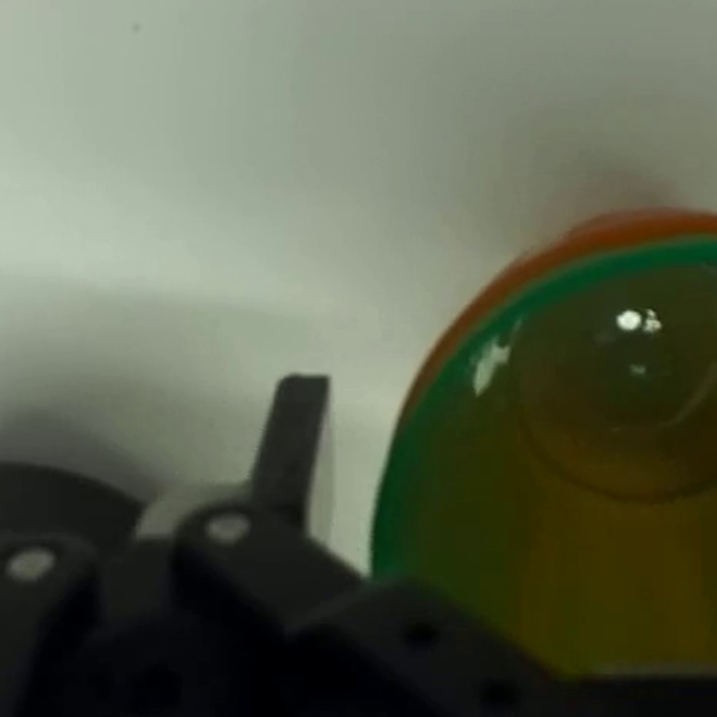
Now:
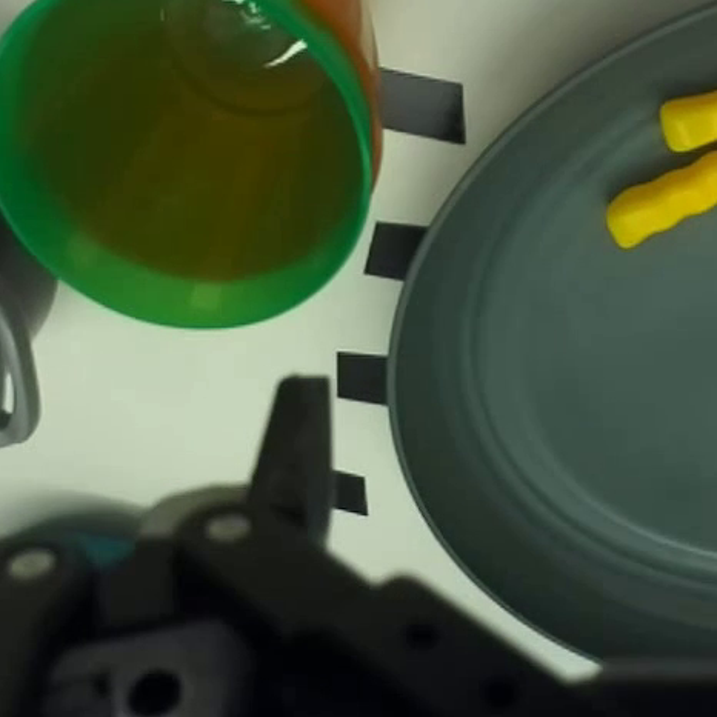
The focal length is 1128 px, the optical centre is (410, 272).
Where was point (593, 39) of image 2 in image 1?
out of view
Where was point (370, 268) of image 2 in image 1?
out of view
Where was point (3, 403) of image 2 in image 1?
out of view
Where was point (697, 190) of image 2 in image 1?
out of view
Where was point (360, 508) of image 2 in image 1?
out of view
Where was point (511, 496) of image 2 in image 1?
out of view
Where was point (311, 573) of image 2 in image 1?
on the gripper
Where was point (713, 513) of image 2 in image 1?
out of view
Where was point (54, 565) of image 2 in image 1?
on the gripper
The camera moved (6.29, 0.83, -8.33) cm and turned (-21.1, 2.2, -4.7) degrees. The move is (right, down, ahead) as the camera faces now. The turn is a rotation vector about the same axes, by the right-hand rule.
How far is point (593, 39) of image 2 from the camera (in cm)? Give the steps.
Same point in image 1: out of view, so can't triangulate
Depth ~ 29.4 cm
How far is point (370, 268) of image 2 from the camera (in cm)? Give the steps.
Same point in image 1: out of view, so can't triangulate
Depth ~ 34.0 cm
